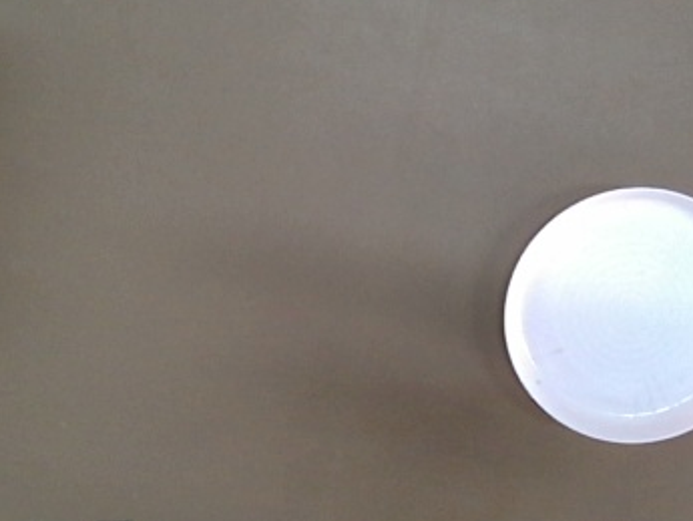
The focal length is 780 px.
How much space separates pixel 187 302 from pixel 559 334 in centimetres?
27.6

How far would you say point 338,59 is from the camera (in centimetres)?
55.3

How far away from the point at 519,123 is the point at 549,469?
10.17 inches

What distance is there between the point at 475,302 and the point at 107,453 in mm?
308

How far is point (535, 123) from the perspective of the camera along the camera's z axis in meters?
0.540

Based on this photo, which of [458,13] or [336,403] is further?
[336,403]

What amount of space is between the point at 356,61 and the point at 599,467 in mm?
349

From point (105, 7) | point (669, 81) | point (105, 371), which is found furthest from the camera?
point (105, 371)

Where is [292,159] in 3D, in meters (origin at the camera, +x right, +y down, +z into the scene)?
(-0.038, -0.072, 0.568)

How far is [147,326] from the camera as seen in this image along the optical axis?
1.972 feet

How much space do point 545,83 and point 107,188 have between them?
1.071 ft

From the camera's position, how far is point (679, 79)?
521 millimetres

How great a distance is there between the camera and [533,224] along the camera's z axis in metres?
0.550

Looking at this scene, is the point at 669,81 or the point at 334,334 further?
the point at 334,334

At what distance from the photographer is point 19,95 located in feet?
1.933

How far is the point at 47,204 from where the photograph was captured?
598 mm

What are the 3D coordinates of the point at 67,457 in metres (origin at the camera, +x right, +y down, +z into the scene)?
(-0.216, 0.154, 0.626)

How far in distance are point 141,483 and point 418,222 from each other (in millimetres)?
298

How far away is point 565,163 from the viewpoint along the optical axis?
541 millimetres

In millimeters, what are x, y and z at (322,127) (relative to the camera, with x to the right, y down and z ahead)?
(-16, -95, 561)

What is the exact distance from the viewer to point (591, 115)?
0.533 metres

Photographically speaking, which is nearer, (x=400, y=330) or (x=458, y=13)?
(x=458, y=13)

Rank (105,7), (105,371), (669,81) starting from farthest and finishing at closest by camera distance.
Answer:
(105,371), (105,7), (669,81)
